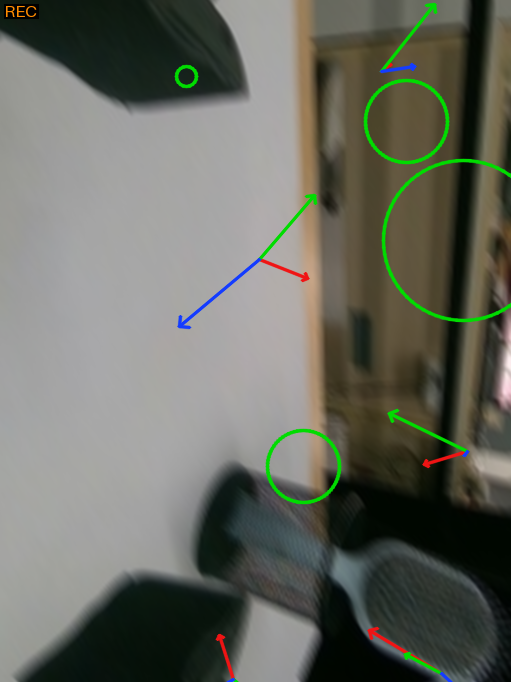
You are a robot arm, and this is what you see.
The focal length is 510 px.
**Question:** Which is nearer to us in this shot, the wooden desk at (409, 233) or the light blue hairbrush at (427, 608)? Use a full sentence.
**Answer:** Between the wooden desk at (409, 233) and the light blue hairbrush at (427, 608), the lens is nearest to the light blue hairbrush.

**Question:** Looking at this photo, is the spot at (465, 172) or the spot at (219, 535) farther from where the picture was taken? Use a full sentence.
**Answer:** Seen from the camera, of the spot at (465, 172) and the spot at (219, 535) the further one is the spot at (465, 172).

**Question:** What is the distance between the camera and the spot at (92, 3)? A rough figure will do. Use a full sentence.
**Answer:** Looking through the camera, the spot at (92, 3) is about 0.06 metres away.

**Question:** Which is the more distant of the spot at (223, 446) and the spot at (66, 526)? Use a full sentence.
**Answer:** Of the spot at (223, 446) and the spot at (66, 526), the more remote from the camera is the spot at (223, 446).

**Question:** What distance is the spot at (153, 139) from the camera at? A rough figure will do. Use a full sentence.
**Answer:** The estimated depth of the spot at (153, 139) from the camera is 0.26 metres.

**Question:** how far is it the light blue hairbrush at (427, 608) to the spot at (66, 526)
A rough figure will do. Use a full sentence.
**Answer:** The straight-line distance between the light blue hairbrush at (427, 608) and the spot at (66, 526) is 0.27 metres.

